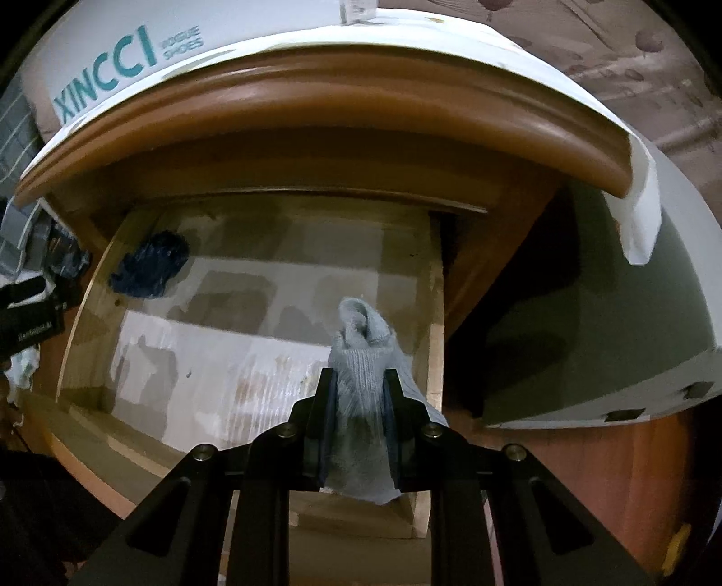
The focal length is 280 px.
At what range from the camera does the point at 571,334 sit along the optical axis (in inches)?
7.73

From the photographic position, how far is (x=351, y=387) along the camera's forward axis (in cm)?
11.3

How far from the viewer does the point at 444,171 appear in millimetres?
115

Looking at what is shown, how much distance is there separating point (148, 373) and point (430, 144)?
1.049ft

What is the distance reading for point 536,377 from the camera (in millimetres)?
245

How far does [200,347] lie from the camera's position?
24.5 centimetres

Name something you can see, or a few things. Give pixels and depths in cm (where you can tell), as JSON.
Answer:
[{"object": "wooden drawer", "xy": [435, 315], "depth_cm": 18.4}, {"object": "grey knitted garment", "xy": [365, 355], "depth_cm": 11.7}, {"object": "grey-green panel", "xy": [608, 315]}]

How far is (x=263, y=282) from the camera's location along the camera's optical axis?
0.278 metres

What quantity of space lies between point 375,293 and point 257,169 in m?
0.174

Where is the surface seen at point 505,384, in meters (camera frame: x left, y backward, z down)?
(-0.184, -0.309, 0.098)

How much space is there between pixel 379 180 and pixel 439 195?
3.1 centimetres

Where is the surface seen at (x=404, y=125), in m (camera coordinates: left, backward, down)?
(-0.013, -0.069, -0.053)

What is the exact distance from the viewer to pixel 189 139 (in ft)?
0.244

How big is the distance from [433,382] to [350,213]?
8.60 inches

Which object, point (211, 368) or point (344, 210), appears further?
point (344, 210)

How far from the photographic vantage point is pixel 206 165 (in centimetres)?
11.9

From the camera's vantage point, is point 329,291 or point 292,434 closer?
point 292,434

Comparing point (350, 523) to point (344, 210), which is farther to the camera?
point (344, 210)
